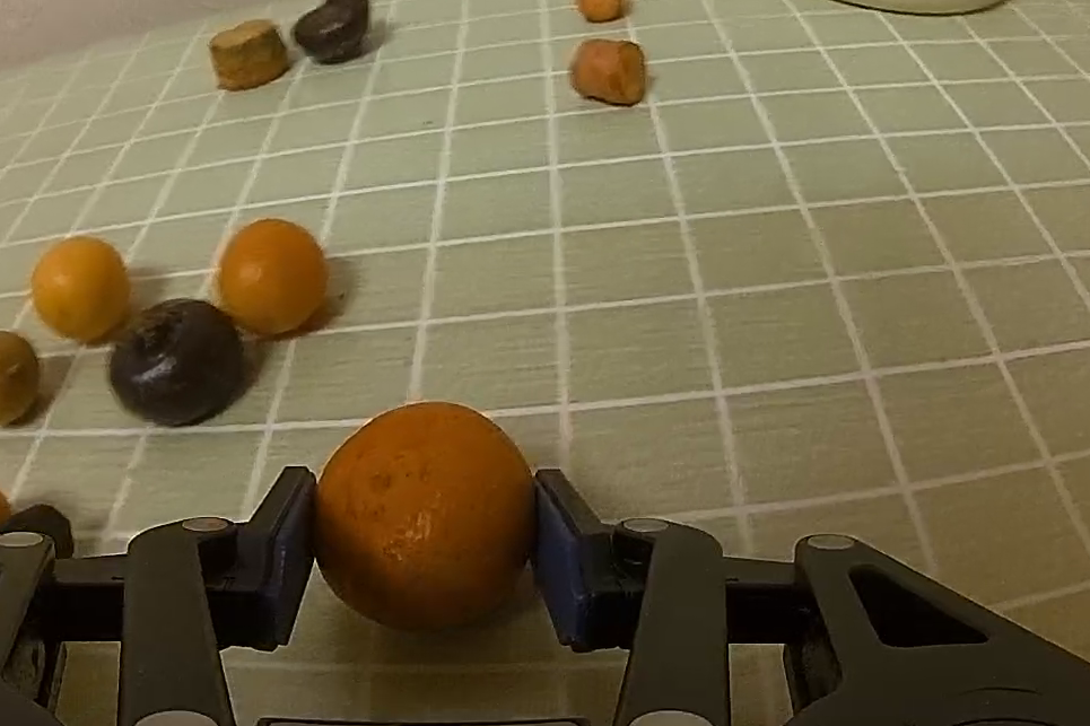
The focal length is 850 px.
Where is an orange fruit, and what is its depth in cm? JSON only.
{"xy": [427, 506], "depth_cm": 11.9}
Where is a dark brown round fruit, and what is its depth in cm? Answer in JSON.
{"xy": [176, 364], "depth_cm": 21.5}
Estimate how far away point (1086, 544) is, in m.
0.13
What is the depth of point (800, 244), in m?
0.23
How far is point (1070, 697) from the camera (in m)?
0.05
